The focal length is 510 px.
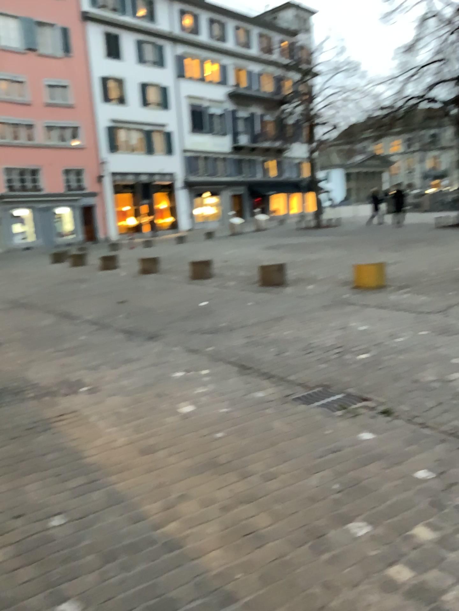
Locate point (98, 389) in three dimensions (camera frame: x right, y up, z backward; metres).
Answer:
(-1.10, -0.76, -4.30)

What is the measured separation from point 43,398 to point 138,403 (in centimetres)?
82

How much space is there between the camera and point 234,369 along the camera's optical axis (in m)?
4.72

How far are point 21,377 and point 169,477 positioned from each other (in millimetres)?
2442

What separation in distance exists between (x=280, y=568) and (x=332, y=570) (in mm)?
203

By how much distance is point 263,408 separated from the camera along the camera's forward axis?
377cm

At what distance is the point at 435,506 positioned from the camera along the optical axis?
93.4 inches

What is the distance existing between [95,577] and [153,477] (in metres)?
0.82

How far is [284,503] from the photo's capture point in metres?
2.47

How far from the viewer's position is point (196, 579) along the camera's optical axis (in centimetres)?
195

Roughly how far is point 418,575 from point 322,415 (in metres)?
1.66

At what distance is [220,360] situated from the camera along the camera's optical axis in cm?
495

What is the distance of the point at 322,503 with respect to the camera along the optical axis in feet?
8.05

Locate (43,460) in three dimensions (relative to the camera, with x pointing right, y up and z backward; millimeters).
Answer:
(-1113, -973, -3068)

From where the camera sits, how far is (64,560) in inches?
84.0

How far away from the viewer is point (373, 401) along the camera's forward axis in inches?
149

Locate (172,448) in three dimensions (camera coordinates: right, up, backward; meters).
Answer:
(-0.35, -0.92, -3.15)
